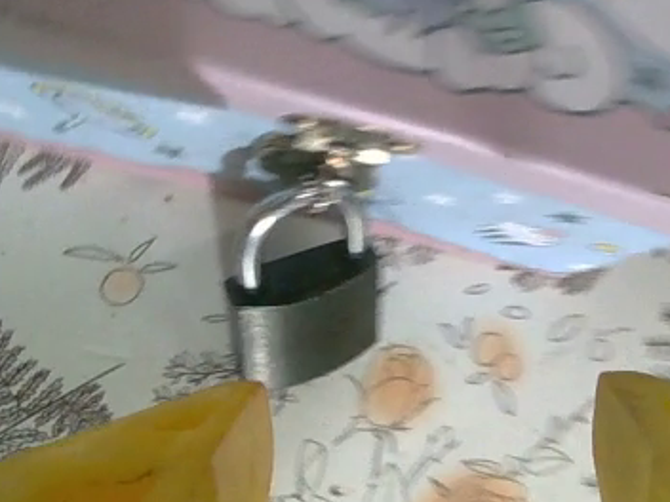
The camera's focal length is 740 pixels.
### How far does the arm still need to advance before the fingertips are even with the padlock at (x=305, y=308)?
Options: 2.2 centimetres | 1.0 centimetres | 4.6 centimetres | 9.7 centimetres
4.6 centimetres

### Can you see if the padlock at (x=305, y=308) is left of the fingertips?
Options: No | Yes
Yes

